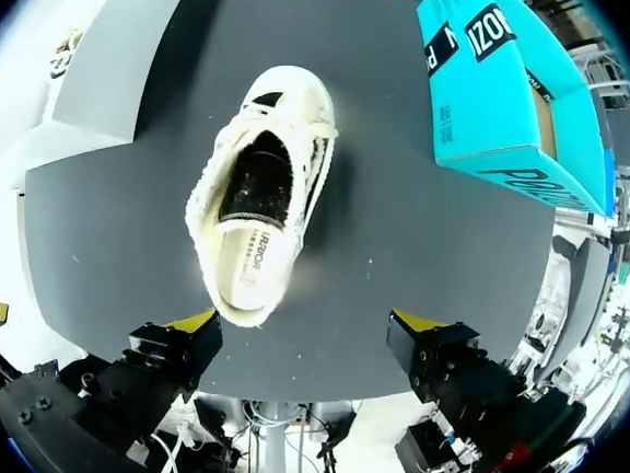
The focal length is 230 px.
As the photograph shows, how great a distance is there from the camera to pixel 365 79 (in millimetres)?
225

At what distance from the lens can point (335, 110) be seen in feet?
0.751

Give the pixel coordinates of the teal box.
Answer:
(501, 95)

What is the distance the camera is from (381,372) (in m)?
0.299

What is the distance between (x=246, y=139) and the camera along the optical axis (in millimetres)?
150

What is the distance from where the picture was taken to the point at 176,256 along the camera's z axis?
0.778 ft

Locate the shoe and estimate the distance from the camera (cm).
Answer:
(263, 205), 15.7 cm

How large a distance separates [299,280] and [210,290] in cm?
10.0

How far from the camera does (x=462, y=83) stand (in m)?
0.170

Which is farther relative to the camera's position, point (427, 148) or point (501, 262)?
point (501, 262)

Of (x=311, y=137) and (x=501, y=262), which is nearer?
(x=311, y=137)

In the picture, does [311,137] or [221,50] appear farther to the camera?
[221,50]

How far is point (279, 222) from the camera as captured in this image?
156 mm

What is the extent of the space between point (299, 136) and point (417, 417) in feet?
7.211

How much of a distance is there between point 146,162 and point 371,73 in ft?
0.965

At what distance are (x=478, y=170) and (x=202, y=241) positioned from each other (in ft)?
0.995

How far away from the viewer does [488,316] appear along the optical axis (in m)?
0.311

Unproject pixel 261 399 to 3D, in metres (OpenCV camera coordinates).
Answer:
(-0.079, 0.252, 0.286)

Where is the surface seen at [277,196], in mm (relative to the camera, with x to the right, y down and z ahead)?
(-27, -29, 162)

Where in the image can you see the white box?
(108, 72)
